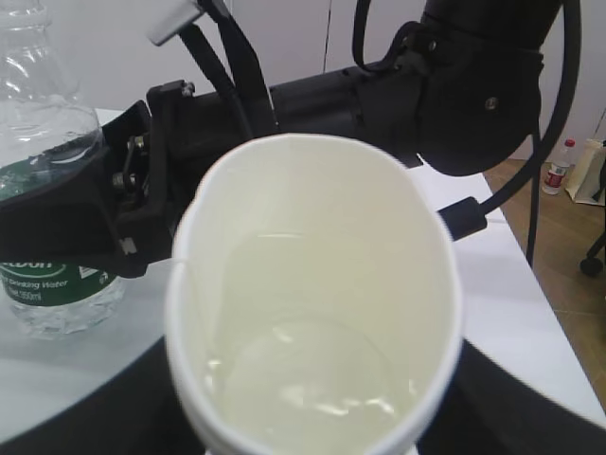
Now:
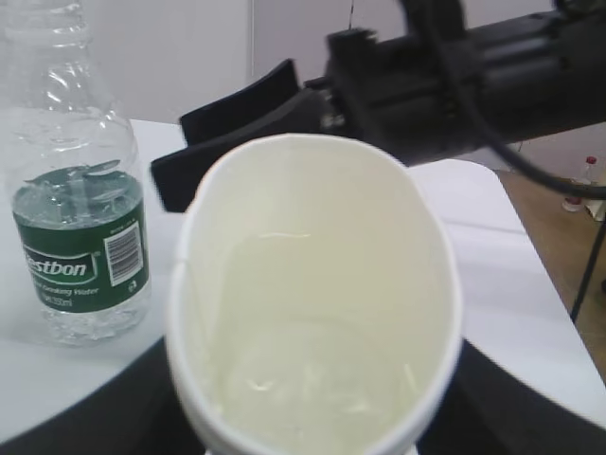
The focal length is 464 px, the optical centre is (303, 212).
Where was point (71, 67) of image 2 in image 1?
[29, 52]
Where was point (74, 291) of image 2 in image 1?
[42, 284]
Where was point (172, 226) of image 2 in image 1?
hidden
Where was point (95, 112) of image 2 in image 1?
[57, 99]
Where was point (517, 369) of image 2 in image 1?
[494, 351]
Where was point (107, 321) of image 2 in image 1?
[79, 315]
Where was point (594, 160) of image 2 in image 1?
[572, 143]
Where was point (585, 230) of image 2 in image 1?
[565, 213]
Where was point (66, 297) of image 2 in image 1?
[34, 290]
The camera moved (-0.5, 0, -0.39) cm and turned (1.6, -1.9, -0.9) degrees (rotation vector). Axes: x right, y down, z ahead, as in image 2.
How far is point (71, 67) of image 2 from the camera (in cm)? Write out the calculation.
In image 1: (29, 52)
Lens distortion: small
With the camera's turn undone = (29, 52) rotated by (-1.6, 1.9, 0.9) degrees = (54, 65)
Disparity in x = 54 − 71 = -17 px
Pixels from centre = 54 − 303 = -249 px
Depth = (focal length × move right − pixels from centre × move ahead) ÷ disparity = (464 × (-0.5) − (-249) × (-0.39)) ÷ (-17) = (-232 − 97.11) ÷ (-17) = -329.11 ÷ (-17) = 19.4 cm
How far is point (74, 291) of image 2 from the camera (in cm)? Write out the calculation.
In image 1: (42, 284)
Lens distortion: small
With the camera's turn undone = (42, 284) rotated by (-1.6, 1.9, 0.9) degrees = (60, 292)
Disparity in x = 60 − 74 = -14 px
Pixels from centre = 60 − 303 = -243 px
Depth = (focal length × move right − pixels from centre × move ahead) ÷ disparity = (464 × (-0.5) − (-243) × (-0.39)) ÷ (-14) = (-232 − 94.77) ÷ (-14) = -326.77 ÷ (-14) = 23.3 cm
